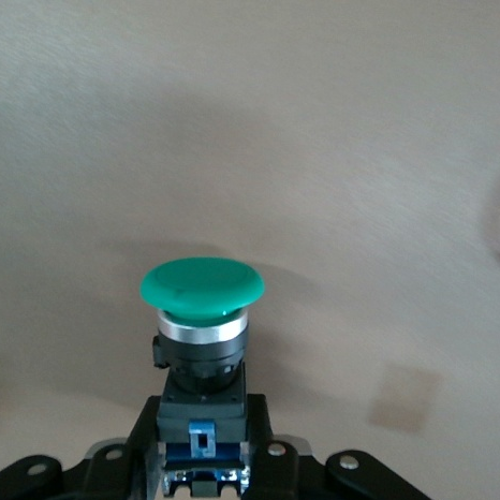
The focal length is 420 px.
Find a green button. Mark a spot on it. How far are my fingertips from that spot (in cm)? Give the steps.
Where the fingertips would meet: pixel (206, 419), depth ~ 16.4 cm
Green button: pixel (200, 290), depth ~ 12.0 cm
Ahead = object depth - fingertip depth = 12.0 - 16.4 = -4.4 cm
Right of the fingertips ~ 0.1 cm
Down from the fingertips ~ -5.4 cm
Distance = sqrt(ahead**2 + right**2 + down**2) = sqrt((-4.4)**2 + 0.1**2 + (-5.4)**2) = 7.0 cm
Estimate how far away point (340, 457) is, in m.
0.111
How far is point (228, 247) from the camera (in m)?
0.160
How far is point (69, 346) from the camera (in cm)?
17.3
